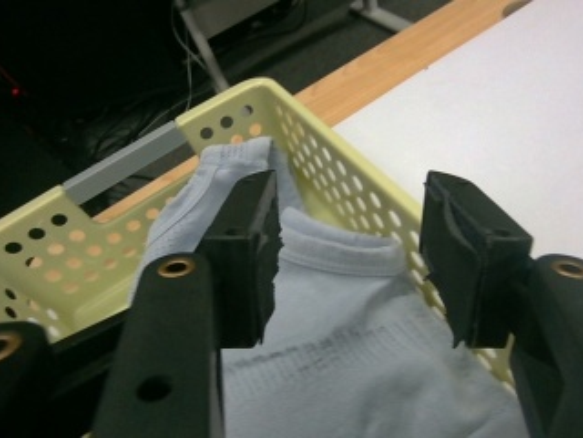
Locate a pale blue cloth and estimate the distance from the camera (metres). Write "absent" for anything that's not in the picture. column 348, row 336, 0.163 metres
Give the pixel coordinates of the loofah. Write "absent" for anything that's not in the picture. absent
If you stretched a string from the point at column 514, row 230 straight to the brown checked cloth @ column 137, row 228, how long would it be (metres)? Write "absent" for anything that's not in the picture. absent
